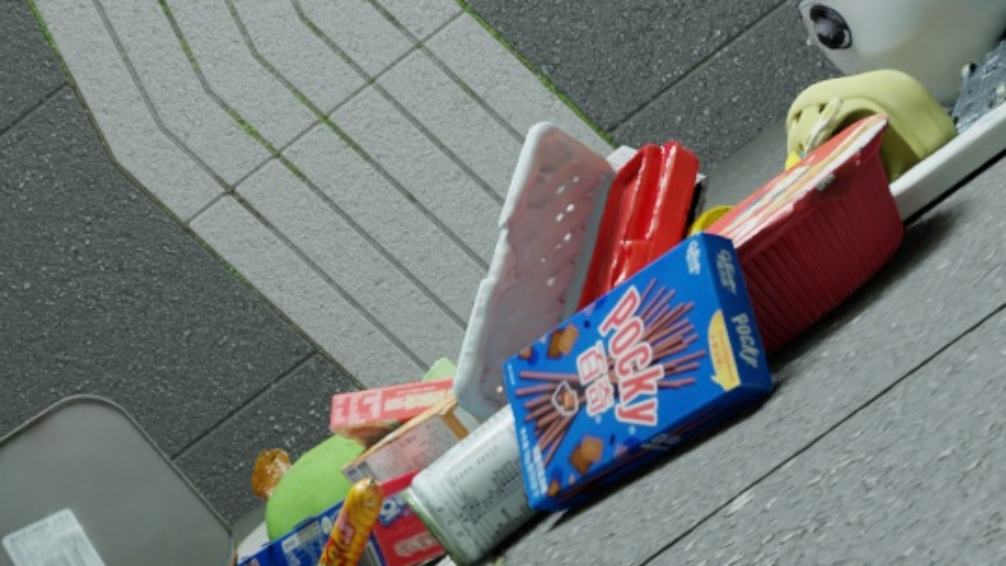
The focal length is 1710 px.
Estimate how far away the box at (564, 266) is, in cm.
104.8
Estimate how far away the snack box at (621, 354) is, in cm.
86.3
